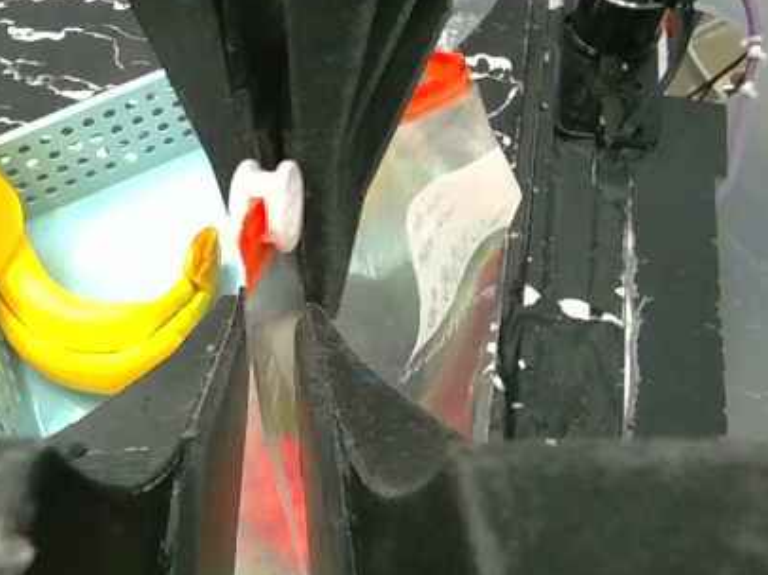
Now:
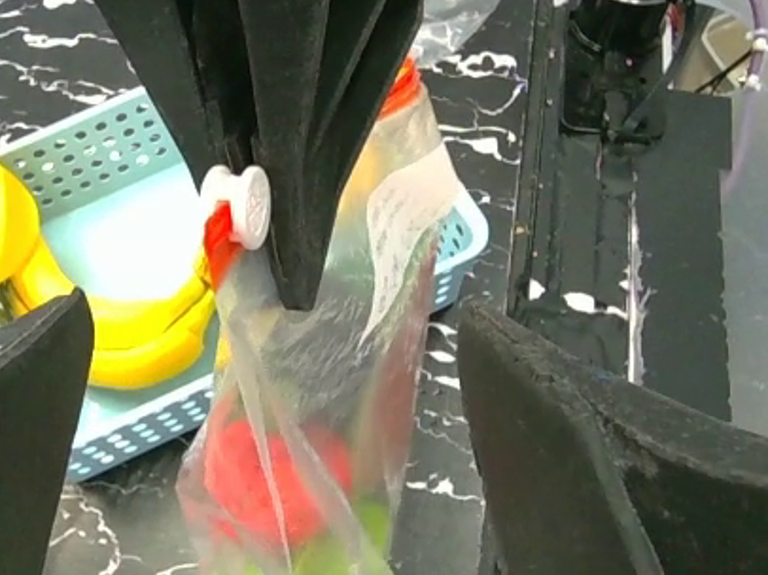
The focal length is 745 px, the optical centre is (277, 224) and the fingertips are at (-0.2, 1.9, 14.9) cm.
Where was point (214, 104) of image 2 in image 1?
[244, 94]
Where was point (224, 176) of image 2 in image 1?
[255, 172]
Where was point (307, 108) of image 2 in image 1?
[348, 98]
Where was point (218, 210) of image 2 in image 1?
[252, 208]
